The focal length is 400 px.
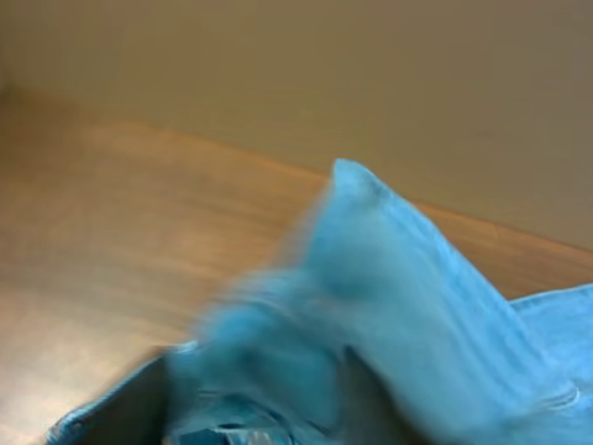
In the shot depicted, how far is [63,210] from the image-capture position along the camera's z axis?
398 millimetres

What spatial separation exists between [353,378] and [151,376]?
1.51 inches

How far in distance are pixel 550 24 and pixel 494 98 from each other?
70mm

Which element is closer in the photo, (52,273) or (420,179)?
(52,273)

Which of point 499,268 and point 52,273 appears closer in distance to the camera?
point 52,273

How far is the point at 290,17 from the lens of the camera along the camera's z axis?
37.1 cm

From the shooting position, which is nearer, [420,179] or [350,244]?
[350,244]

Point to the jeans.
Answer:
(405, 310)

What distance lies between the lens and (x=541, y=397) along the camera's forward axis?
14.29 inches

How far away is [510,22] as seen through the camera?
346mm

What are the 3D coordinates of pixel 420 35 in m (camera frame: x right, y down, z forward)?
(0.109, -0.165, 0.364)

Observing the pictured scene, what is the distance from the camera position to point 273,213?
0.455m

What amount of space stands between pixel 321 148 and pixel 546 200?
0.255m

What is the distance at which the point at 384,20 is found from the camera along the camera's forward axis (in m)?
0.360

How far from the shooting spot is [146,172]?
0.458 metres

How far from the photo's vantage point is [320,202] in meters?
0.478

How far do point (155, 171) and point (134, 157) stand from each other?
1.38 inches

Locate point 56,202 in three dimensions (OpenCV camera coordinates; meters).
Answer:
(-0.256, -0.022, 0.403)
